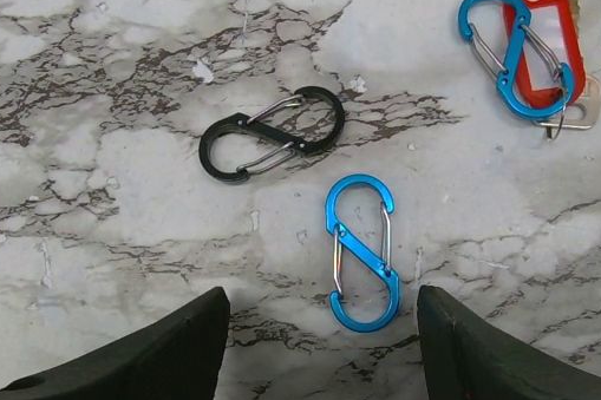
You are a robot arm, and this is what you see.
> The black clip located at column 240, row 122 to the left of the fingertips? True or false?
true
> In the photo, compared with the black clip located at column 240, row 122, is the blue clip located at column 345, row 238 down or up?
down
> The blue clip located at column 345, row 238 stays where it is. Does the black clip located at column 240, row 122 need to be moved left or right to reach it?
right
